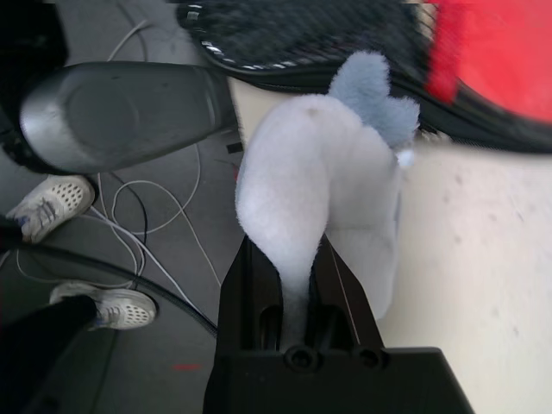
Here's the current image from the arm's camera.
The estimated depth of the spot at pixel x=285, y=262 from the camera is 10.8cm.
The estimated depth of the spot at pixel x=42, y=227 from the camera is 84.3cm.
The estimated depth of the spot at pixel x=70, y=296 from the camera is 90.6cm.
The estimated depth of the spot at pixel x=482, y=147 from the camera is 20.9cm.
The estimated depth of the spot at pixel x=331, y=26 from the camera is 18.3cm.
